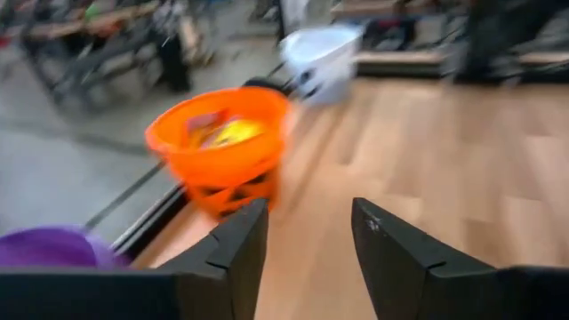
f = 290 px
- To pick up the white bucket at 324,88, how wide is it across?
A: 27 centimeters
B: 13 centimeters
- B
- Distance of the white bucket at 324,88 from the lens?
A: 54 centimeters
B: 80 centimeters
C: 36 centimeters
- A
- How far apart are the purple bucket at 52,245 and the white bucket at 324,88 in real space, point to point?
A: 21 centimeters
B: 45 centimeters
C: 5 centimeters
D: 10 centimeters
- B
